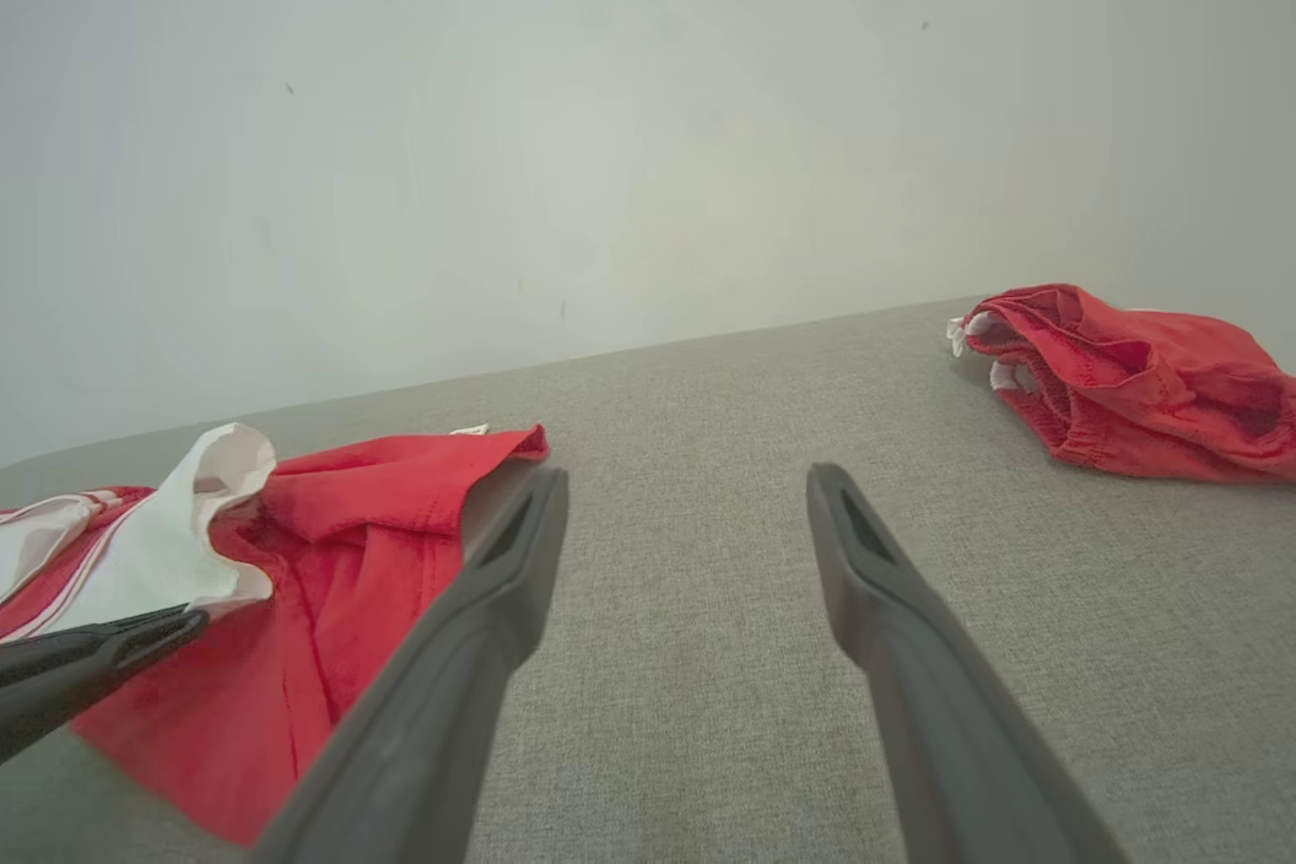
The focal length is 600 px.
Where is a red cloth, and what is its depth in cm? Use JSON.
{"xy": [214, 727], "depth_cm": 21.2}
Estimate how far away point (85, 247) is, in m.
0.583
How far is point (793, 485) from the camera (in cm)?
29.2
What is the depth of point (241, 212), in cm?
57.5
